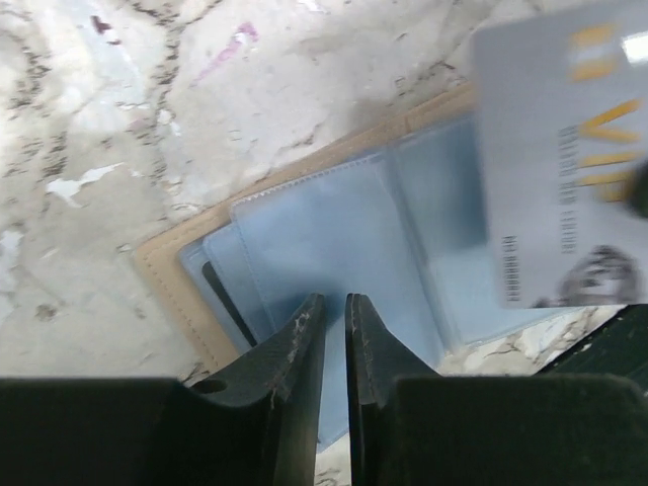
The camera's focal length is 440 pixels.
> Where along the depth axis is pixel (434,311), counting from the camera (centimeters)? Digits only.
17.9
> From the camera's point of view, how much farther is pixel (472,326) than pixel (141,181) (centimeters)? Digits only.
4.8
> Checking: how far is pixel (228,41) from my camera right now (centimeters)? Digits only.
13.4
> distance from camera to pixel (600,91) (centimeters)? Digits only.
10.1
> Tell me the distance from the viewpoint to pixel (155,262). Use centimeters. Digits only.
14.5
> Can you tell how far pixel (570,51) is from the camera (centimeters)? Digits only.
9.9
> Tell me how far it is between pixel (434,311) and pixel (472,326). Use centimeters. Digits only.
2.1
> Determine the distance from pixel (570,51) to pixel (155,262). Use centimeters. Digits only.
13.2
